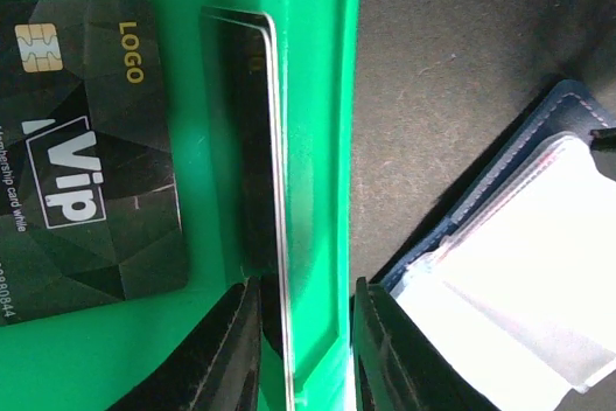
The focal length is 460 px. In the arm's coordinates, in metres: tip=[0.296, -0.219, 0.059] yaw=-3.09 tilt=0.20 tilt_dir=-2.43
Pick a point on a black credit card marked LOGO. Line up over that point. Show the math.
Black credit card marked LOGO: at (64, 161)
Spot straight below the gripper: (298, 304)
Gap right in the picture ≈ -0.054 m
Gap up in the picture ≈ 0.022 m
Picture right, in the arm's axes = (cos(yaw), sin(yaw)) = (cos(-3.09), sin(-3.09)) = (-0.999, -0.052)
Picture up, in the arm's axes = (-sin(yaw), cos(yaw)) = (0.052, -0.999)
Move = gap right × picture right + gap up × picture up = -0.054 × (-0.999, -0.052) + 0.022 × (0.052, -0.999) = (0.055, -0.019) m
Target = tip + move = (0.296, -0.219) + (0.055, -0.019) = (0.351, -0.238) m
Distance to move = √(0.055² + (-0.019)²) = 0.058 m
Lined up to begin with (within 0.02 m)? 0.058 ≥ 0.02, so no
